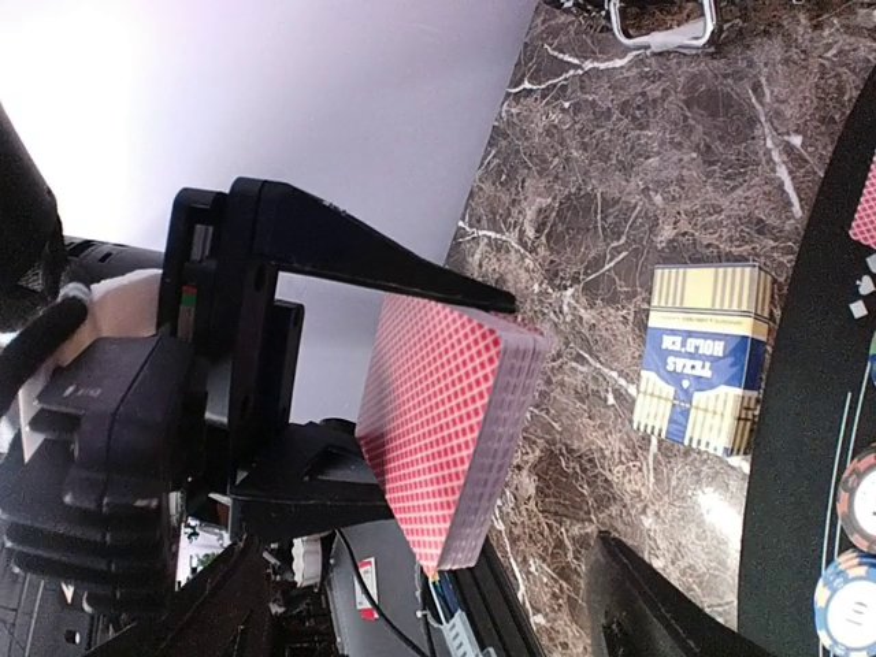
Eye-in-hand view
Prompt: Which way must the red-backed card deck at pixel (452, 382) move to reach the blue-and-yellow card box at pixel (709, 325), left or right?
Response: right

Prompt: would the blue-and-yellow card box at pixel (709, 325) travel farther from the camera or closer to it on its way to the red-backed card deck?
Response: closer

